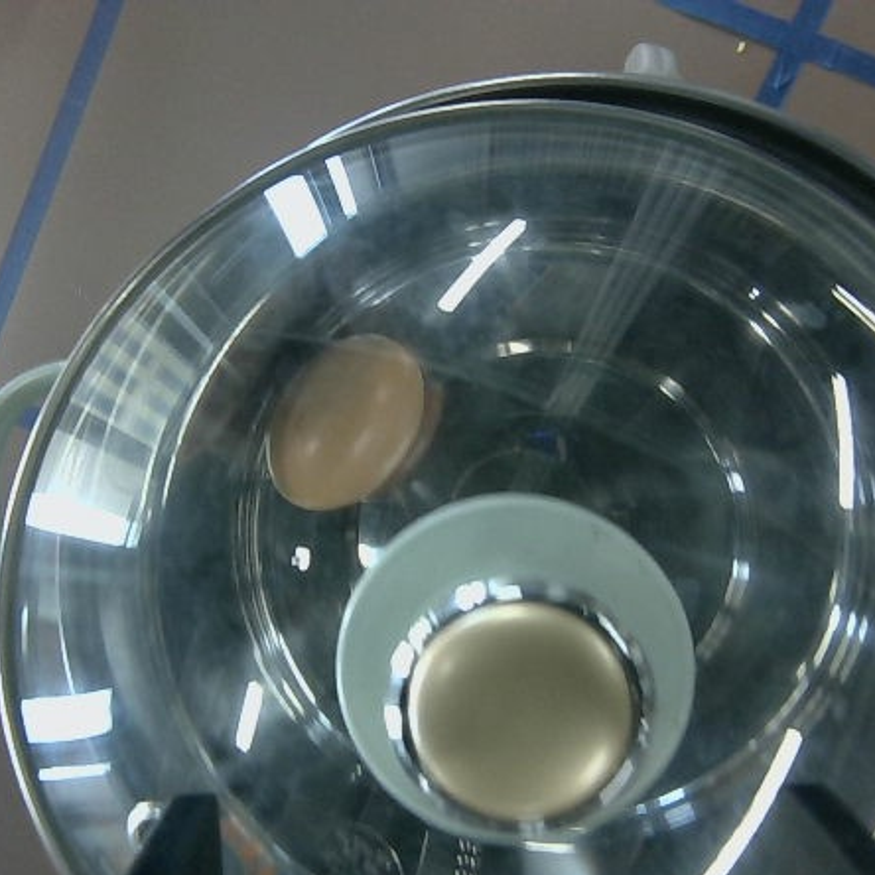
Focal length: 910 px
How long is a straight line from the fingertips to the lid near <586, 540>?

~5.0 cm.

